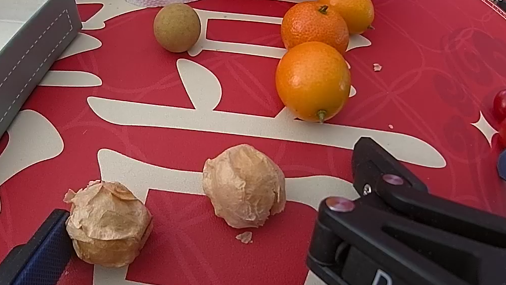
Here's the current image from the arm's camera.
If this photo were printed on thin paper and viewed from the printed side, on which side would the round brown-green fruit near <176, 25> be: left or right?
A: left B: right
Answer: A
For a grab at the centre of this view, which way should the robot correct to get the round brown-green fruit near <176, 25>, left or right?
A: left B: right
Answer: A
